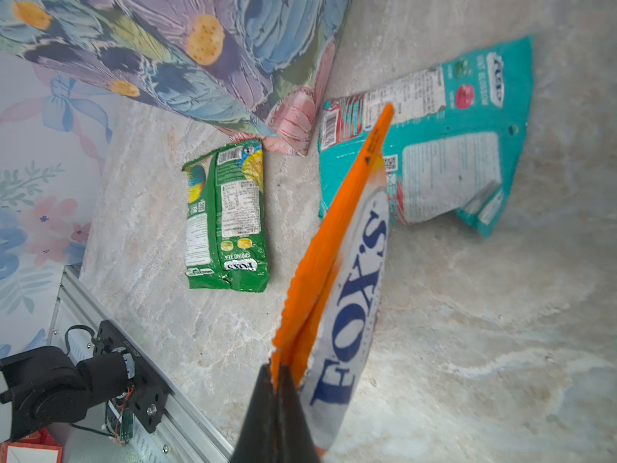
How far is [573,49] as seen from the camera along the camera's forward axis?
0.680 ft

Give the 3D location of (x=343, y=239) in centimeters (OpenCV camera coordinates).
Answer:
(1.1, 0.3, 9.0)

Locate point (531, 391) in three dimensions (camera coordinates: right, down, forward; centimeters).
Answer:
(15.0, 10.2, 19.8)

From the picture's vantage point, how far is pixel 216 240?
28.9cm

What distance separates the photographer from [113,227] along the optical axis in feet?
1.451

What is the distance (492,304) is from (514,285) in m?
0.019

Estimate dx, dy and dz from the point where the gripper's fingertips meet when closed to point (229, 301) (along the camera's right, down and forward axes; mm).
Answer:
(-87, 31, 221)

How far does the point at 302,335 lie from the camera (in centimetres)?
8.5

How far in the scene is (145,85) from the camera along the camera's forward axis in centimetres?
19.2

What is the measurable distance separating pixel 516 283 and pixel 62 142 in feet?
2.350

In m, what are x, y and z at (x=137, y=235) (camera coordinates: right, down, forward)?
(-0.293, 0.007, 0.409)

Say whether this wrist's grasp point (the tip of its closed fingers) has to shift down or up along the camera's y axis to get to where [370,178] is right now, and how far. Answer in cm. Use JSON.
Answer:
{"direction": "up", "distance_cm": 6.8}

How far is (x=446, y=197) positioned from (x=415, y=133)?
0.171ft

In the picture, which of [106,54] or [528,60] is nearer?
[106,54]

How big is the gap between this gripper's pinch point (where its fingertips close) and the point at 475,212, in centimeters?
17.2

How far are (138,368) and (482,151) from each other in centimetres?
48.2

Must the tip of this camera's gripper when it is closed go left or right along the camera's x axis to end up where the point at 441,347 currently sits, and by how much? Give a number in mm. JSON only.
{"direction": "right", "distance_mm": 116}

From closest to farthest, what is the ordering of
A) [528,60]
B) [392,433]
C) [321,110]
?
[528,60] → [392,433] → [321,110]

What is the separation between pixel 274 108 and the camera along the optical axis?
215 mm

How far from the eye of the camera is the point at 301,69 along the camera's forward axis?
8.46 inches

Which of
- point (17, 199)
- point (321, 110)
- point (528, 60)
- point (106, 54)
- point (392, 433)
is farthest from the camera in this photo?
point (17, 199)

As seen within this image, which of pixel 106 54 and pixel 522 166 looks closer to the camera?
pixel 106 54

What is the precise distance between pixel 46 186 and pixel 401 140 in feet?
2.107

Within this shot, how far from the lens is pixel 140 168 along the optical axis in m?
0.420

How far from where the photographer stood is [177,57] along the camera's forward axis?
0.155 metres

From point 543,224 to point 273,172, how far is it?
0.774 feet

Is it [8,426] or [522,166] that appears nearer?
[522,166]
